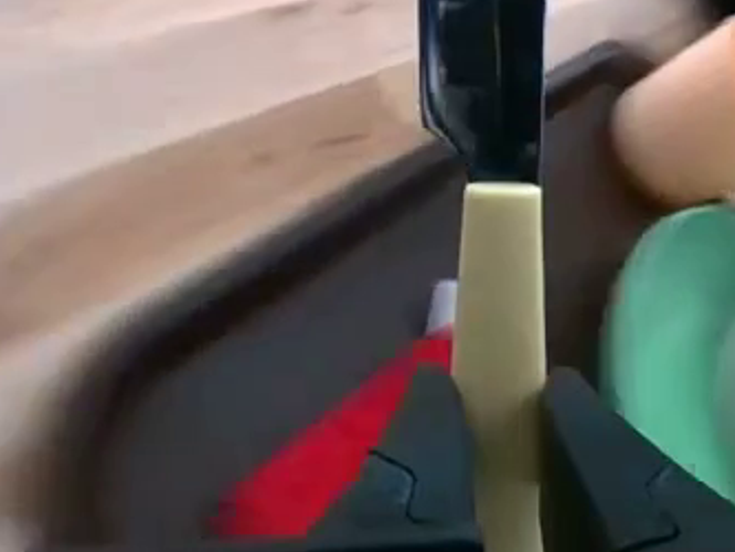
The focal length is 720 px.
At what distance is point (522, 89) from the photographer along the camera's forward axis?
0.103 m

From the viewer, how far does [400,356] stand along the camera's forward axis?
286mm

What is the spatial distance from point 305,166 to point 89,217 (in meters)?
0.089

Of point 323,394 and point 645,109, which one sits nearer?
point 323,394

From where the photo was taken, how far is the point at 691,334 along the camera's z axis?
0.388 metres

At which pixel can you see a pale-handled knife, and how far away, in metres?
[493, 124], 0.105 metres

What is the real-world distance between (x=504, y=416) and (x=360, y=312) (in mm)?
197

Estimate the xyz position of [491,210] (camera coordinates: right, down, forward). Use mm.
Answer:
(18, -9, 99)

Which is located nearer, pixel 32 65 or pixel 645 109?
pixel 32 65

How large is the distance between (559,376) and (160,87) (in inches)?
8.94

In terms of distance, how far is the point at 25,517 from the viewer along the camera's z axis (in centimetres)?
21.4

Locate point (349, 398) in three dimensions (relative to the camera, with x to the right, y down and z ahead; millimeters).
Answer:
(-6, 44, 262)

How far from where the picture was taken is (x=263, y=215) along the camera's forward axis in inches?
11.23

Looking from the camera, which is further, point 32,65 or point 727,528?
point 32,65

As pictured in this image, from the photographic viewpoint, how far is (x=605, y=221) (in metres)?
0.394

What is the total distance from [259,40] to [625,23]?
0.292 m

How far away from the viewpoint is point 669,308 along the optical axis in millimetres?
383

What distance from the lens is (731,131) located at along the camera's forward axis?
0.368 m
